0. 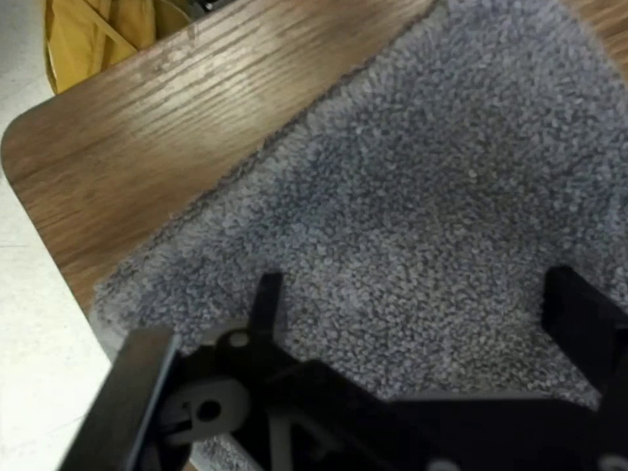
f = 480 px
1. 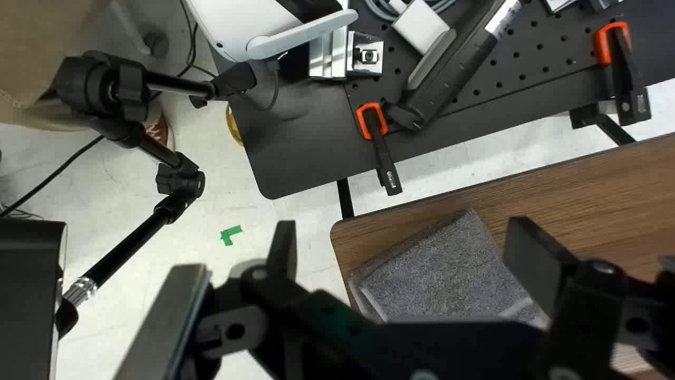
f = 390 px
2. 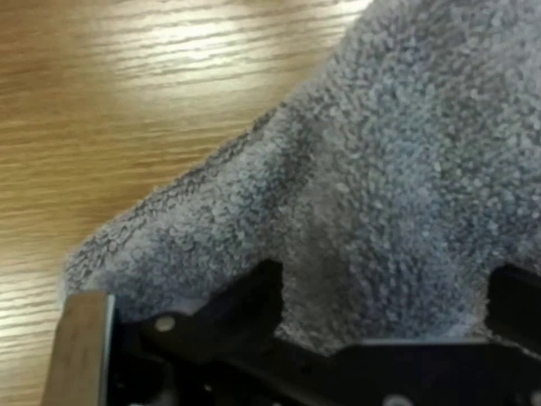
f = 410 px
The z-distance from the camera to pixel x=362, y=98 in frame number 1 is 464mm.
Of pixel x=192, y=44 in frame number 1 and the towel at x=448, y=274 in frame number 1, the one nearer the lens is the towel at x=448, y=274 in frame number 1.
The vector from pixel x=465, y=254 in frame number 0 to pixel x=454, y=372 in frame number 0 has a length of 44mm.
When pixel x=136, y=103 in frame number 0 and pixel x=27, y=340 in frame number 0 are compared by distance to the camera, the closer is pixel x=136, y=103 in frame number 0.
